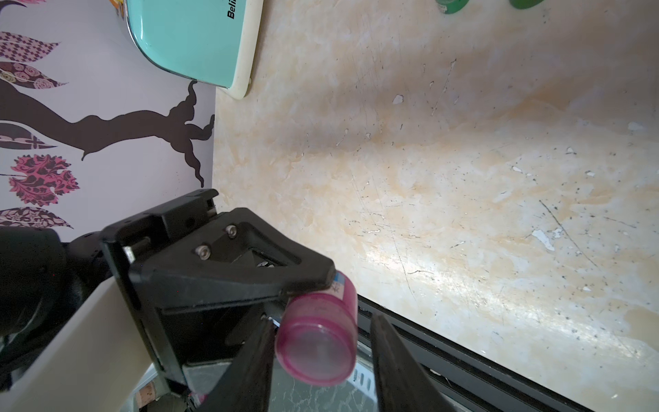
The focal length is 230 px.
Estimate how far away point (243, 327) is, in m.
0.132
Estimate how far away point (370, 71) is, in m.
0.316
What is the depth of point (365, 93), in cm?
32.1
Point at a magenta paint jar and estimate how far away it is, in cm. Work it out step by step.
Position in the image: (316, 335)
Edges: (280, 325), (357, 330)
Apparent span = √((357 − 280)² + (330 − 325)²) = 77 px
True span ≈ 3.0 cm
Distance = focal length × true span / apparent span = 230 × 3.0 / 77 = 9.0 cm
